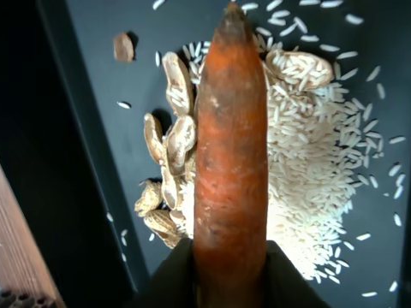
**Determine the distance from the small orange carrot near (230, 146) to the black tray near (100, 101). Roughly is fine.**
0.11 metres

**Determine the distance from the spot at (227, 252) to the whitish rice near (318, 146). Roughly is fine.**
0.08 metres

**Determine the distance from the spot at (21, 148) to the spot at (392, 121). Roughly is fine.**
0.17 metres

**Determine the distance from the spot at (222, 103) to the spot at (58, 63). Roughly is fine.**
0.13 metres

